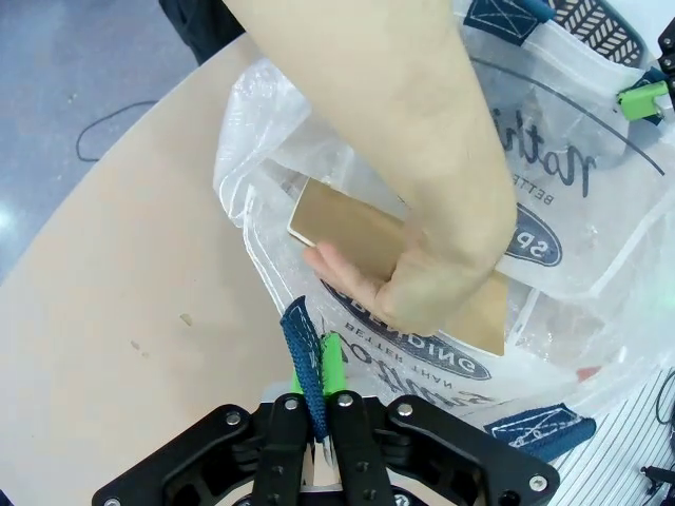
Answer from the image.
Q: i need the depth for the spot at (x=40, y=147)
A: 1.22 meters
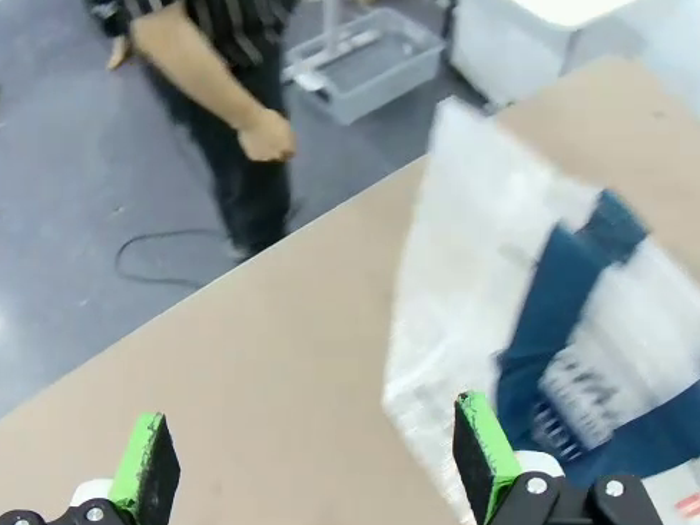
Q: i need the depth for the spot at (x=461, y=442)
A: 0.13 meters
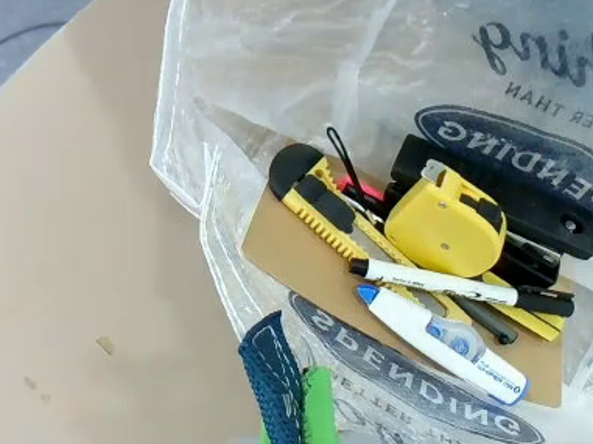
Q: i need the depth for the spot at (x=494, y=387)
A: 0.20 meters
